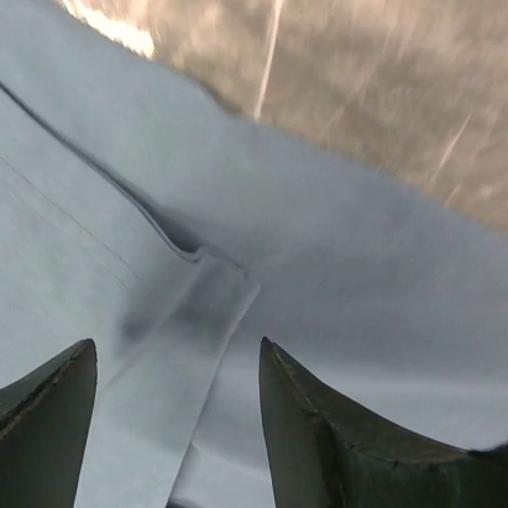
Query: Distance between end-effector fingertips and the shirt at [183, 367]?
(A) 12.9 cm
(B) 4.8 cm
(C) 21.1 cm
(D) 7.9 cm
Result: B
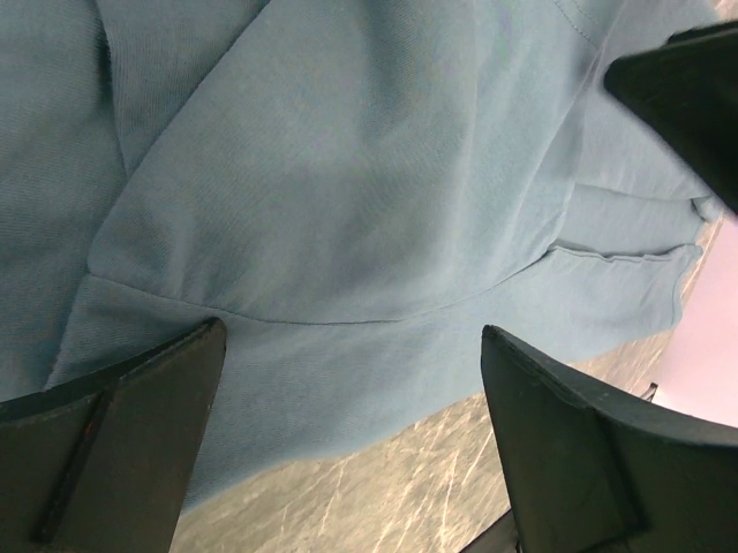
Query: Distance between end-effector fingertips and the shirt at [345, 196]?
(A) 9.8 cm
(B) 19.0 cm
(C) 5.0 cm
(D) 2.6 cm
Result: C
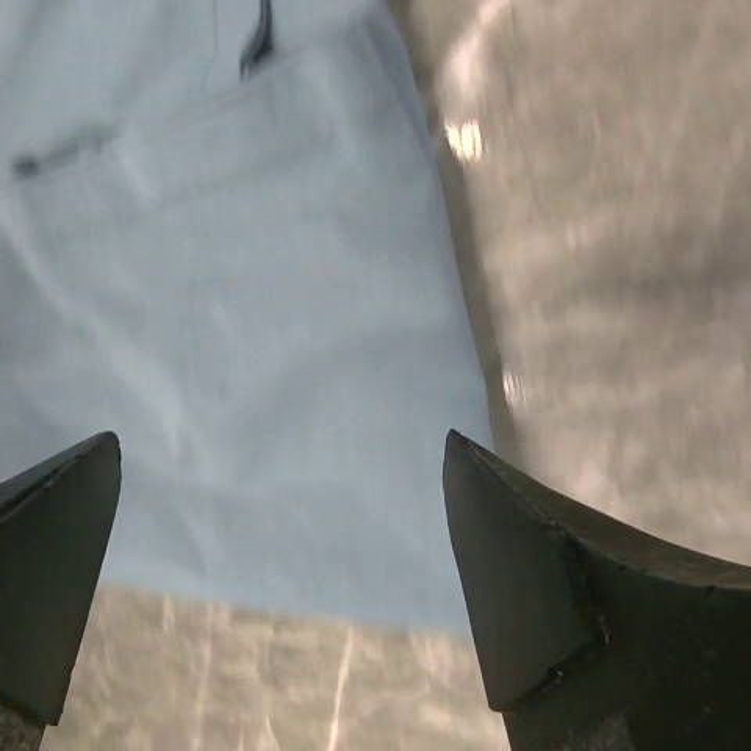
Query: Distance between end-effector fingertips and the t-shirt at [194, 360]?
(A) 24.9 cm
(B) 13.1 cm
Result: B
